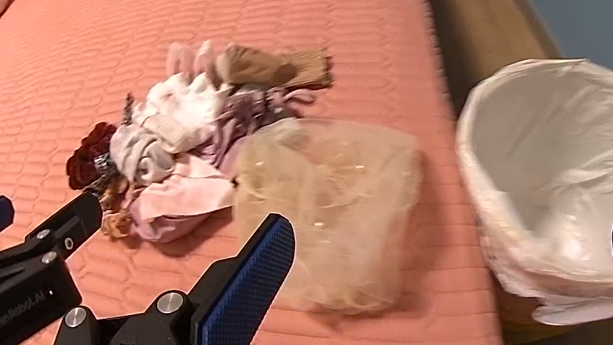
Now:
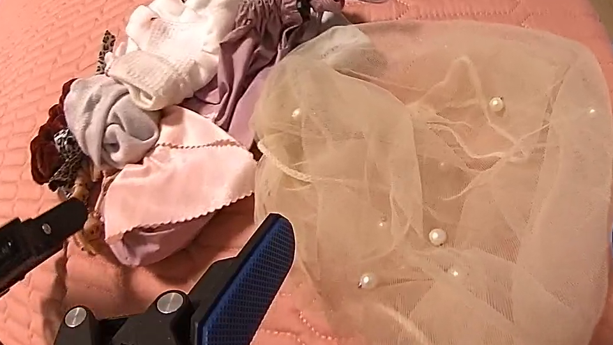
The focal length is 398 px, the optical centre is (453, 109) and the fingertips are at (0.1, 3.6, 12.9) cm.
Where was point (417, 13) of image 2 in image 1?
[332, 112]
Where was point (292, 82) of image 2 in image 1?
[257, 147]
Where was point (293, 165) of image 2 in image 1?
[255, 190]
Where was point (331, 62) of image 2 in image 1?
[278, 138]
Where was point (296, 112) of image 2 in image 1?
[258, 163]
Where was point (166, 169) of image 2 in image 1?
[179, 188]
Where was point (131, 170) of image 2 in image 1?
[155, 186]
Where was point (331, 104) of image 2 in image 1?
[277, 161]
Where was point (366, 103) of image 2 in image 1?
[295, 162]
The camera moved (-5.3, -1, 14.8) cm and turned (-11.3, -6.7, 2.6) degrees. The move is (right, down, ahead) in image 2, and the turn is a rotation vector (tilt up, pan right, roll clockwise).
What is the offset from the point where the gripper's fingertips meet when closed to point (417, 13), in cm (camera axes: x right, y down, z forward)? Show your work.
Match in image 1: (332, 112)
Lens distortion: too large to triangulate
Depth ≈ 22.7 cm
Right of the camera = (x − centre x) × depth / focal length = (417 − 453) × 22.7 / 398 = -2.1 cm
Down from the camera = (y − centre y) × depth / focal length = (13 − 109) × 22.7 / 398 = -5.5 cm
From the fingertips = (right, down, depth) − fingertips = (-2.1, -5.5, 22.7) − (0.1, 3.6, 12.9) = (-2.2, -9.1, 9.8) cm
If I closed now, would that point be between the fingertips? no
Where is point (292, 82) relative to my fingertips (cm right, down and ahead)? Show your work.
Match in image 1: (257, 147)
Lens distortion: too large to triangulate
Depth ≈ 16.1 cm
Right of the camera ≈ -7.0 cm
Down from the camera ≈ -1.2 cm
From the fingertips = (right, down, depth) − fingertips = (-7.0, -1.2, 16.1) − (0.1, 3.6, 12.9) = (-7.1, -4.8, 3.2) cm
If I closed now, would that point be between the fingertips? no
